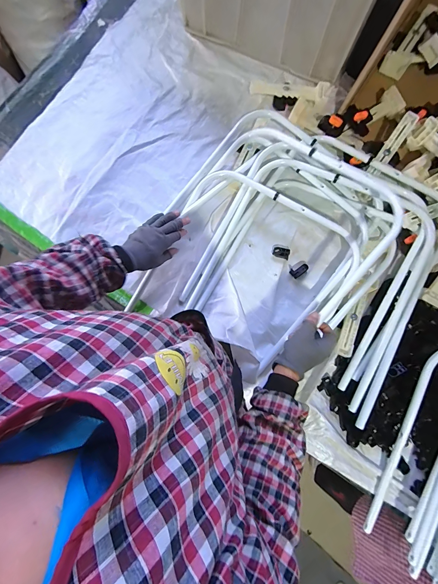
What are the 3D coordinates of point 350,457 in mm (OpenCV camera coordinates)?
(289, 362, 603)

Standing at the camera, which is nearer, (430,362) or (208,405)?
(208,405)

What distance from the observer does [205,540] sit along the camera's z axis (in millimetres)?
172

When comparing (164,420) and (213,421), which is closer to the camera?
(164,420)

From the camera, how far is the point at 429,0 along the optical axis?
2.476 ft

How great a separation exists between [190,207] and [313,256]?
32.7cm

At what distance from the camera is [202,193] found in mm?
646

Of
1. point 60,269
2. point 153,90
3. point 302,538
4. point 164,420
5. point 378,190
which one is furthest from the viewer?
point 302,538

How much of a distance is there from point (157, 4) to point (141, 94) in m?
0.320

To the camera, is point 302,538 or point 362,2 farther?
point 302,538

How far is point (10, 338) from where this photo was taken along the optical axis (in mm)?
192

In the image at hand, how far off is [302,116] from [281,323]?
1.757 feet

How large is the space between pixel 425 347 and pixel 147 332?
0.671 m

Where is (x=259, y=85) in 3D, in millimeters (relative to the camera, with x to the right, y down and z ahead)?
(107, -545, 725)

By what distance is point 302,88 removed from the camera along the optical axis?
721 millimetres

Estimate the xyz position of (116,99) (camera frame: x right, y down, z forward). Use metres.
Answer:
(-0.281, -0.528, 0.754)

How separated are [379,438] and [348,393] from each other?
13.1cm

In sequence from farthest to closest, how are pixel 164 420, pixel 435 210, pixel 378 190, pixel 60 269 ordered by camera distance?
pixel 435 210
pixel 378 190
pixel 60 269
pixel 164 420

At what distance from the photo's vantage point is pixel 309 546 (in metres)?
1.263

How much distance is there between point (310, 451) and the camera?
1.989ft

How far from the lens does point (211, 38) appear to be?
0.798 metres

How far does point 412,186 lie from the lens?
64.2 cm

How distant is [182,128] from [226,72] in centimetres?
21.2
